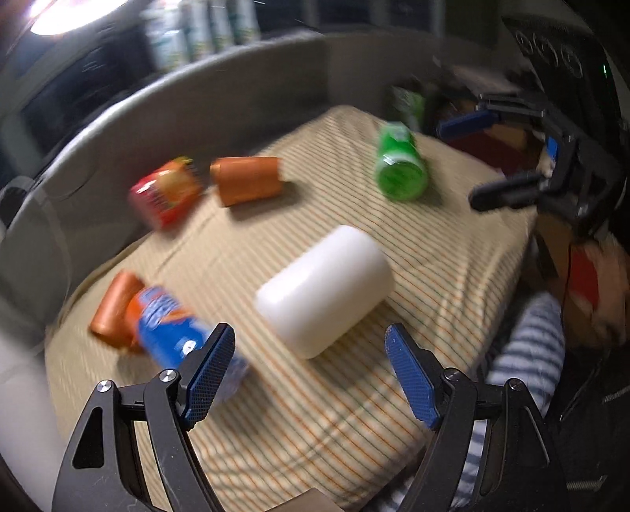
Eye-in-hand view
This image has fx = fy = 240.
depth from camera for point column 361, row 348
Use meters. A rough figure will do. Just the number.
0.21
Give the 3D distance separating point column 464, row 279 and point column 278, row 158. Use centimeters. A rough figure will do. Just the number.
27
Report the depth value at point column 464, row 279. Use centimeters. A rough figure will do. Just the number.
23
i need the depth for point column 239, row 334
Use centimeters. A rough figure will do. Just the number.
23
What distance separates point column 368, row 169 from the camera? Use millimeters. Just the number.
341
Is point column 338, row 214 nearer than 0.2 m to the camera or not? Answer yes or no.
no
